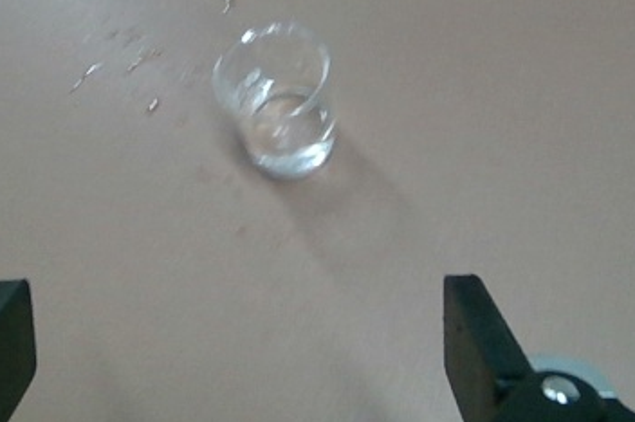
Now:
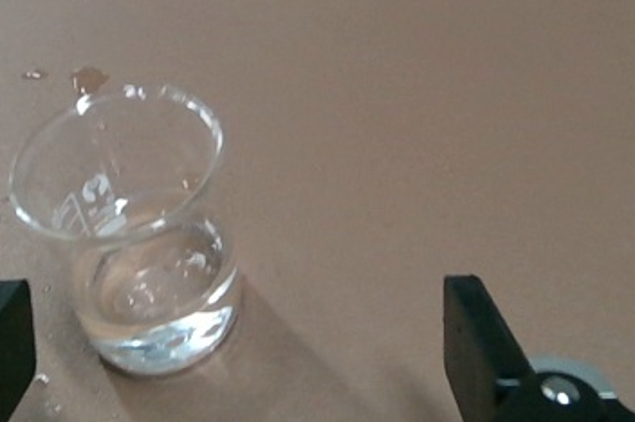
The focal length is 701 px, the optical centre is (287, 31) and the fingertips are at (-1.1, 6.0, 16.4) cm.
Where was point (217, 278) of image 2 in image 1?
[323, 127]
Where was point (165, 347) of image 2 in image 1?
[295, 165]
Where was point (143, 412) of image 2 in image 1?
[284, 197]
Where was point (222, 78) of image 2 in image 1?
out of view
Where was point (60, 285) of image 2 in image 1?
[233, 127]
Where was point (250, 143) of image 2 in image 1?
[346, 46]
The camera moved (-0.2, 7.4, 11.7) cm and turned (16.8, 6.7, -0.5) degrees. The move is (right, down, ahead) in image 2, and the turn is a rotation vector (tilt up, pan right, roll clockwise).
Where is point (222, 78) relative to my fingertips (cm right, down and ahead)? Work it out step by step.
In image 1: out of view, so can't triangulate
Depth ≈ 28.0 cm
Right of the camera = (x - centre x) · depth / focal length = (222 - 287) · 28.0 / 701 = -2.6 cm
Down from the camera = (y - centre y) · depth / focal length = (78 - 31) · 28.0 / 701 = 1.9 cm
Offset = (right, down, depth) - fingertips = (-2.6, 1.9, 28.0) - (-1.1, 6.0, 16.4) = (-1.5, -4.1, 11.6) cm
Is that point where the fingertips would close? no
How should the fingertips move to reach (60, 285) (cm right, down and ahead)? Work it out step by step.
In image 1: (233, 127)
Lens distortion: small
Corrected for the turn = (233, 127) rotated by (-16.8, -6.7, 0.5) degrees = (138, 355)
Disparity in x = 138 - 60 = 78 px
Pixels from centre = 138 - 287 = -149 px
Depth = (focal length · move right - pixels from centre · move ahead) / disparity = (701 · (-0.2) - (-149) · 11.7) / 78 = (-140.2 - (-1743.3)) / 78 = 1603.1 / 78 = 20.6 cm
Right of the camera = (x - centre x) · depth / focal length = (60 - 287) · 20.6 / 701 = -6.7 cm
Down from the camera = (y - centre y) · depth / focal length = (285 - 31) · 20.6 / 701 = 7.5 cm
Offset = (right, down, depth) - fingertips = (-6.7, 7.5, 20.6) - (-1.1, 6.0, 16.4) = (-5.6, 1.5, 4.2) cm
Is that point where the fingertips would close? no
